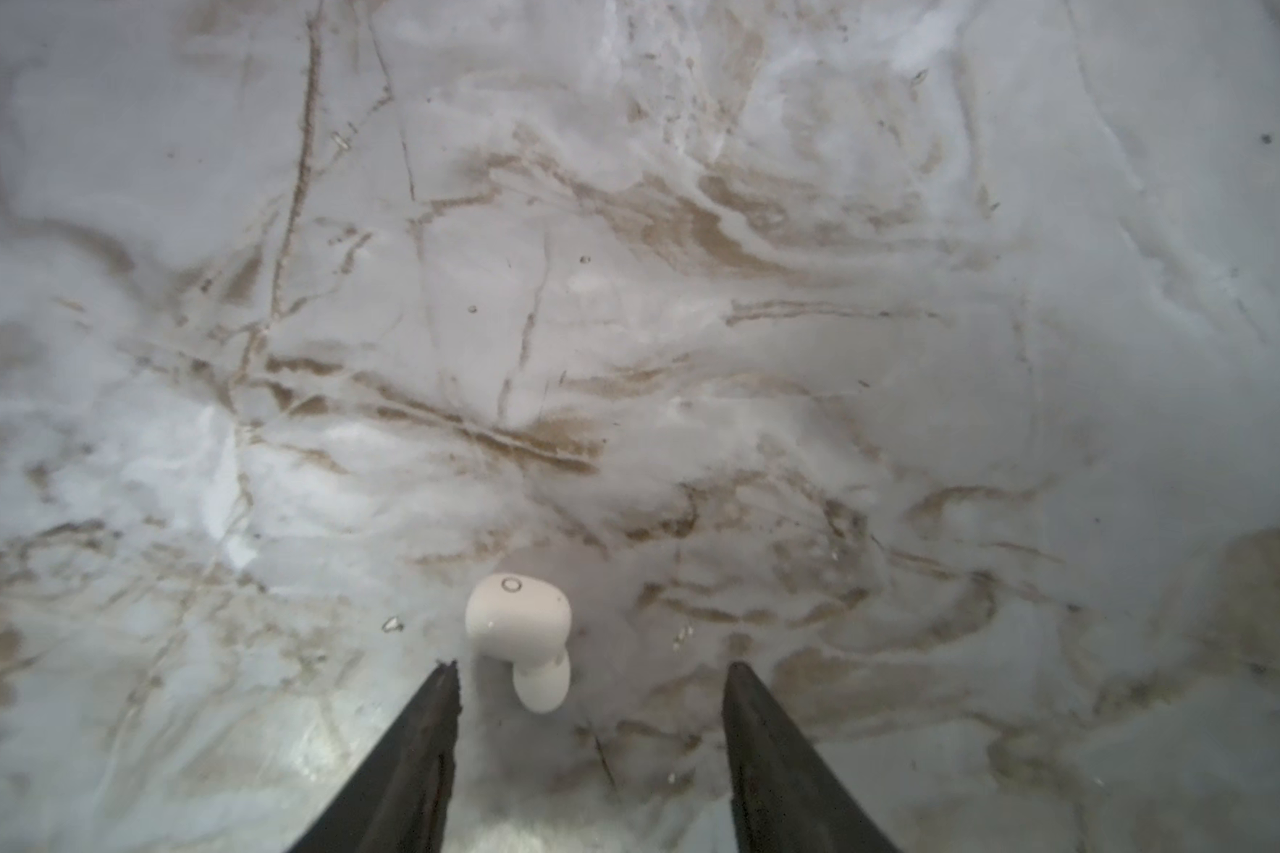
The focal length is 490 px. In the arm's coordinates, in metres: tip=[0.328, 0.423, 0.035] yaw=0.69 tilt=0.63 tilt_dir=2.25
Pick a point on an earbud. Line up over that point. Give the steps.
Earbud: pixel (518, 616)
Spot straight below the gripper: (587, 667)
Error right in the picture ≈ -0.015 m
Error up in the picture ≈ 0.012 m
Picture right, in the arm's axes = (cos(yaw), sin(yaw)) = (cos(0.69), sin(0.69)) = (0.771, 0.637)
Picture up, in the arm's axes = (-sin(yaw), cos(yaw)) = (-0.637, 0.771)
Move = error right × picture right + error up × picture up = -0.015 × (0.771, 0.637) + 0.012 × (-0.637, 0.771) = (-0.019, 0.000) m
New position = tip + move = (0.328, 0.423) + (-0.019, 0.000) = (0.309, 0.423) m
Distance to move = √((-0.019)² + 0.000²) = 0.019 m
Lined up to begin with (within 0.02 m)? 0.019 < 0.02, so yes
